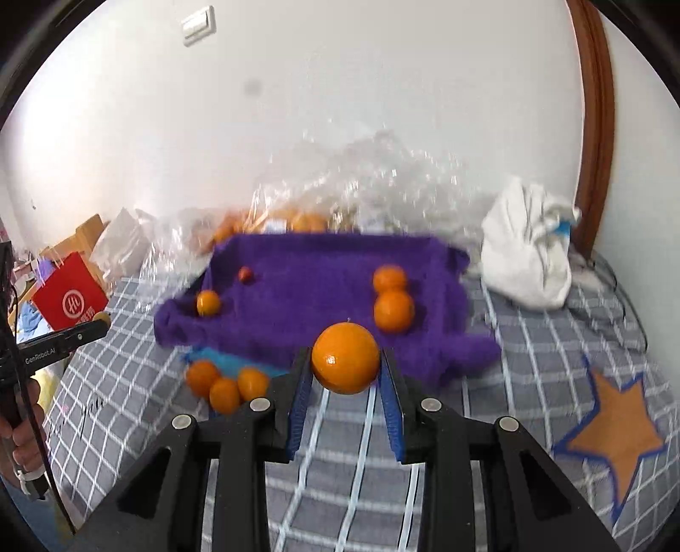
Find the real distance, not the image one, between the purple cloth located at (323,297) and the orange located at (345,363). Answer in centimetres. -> about 22.4 cm
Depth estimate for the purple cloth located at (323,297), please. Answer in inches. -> about 12.7 in
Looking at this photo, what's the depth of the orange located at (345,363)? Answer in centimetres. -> about 10.2 cm
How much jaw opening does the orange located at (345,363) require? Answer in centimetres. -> about 2.9 cm
